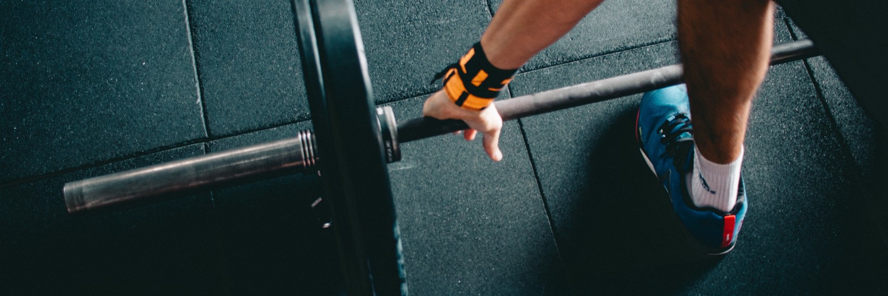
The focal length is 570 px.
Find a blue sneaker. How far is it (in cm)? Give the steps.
Position in the image: (679, 161)
Endpoints: (649, 91), (722, 253)
Size in the image = √((722 - 649)² + (253 - 91)²) = 178 px
Real size ≈ 29.9 cm
Distance from the camera = focal length × real size / size in the image = 570 × 29.9 / 178 = 95.7 cm
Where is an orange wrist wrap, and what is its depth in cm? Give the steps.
Position in the image: (474, 80)
Endpoints: (432, 82), (517, 70)
Size in the image = √((517 - 432)² + (82 - 70)²) = 86 px
Real size ≈ 10.9 cm
Distance from the camera = focal length × real size / size in the image = 570 × 10.9 / 86 = 72.2 cm
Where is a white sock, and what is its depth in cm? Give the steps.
Position in the image: (714, 182)
Endpoints: (693, 166), (736, 199)
Size in the image = √((736 - 693)² + (199 - 166)²) = 54 px
Real size ≈ 7.9 cm
Distance from the camera = focal length × real size / size in the image = 570 × 7.9 / 54 = 83.4 cm
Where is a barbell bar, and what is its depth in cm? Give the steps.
Position in the image: (389, 136)
Endpoints: (64, 195), (815, 50)
Size in the image = √((815 - 64)² + (195 - 50)²) = 765 px
Real size ≈ 94.3 cm
Distance from the camera = focal length × real size / size in the image = 570 × 94.3 / 765 = 70.3 cm
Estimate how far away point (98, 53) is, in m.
1.142
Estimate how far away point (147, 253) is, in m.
1.042
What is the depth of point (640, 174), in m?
1.074
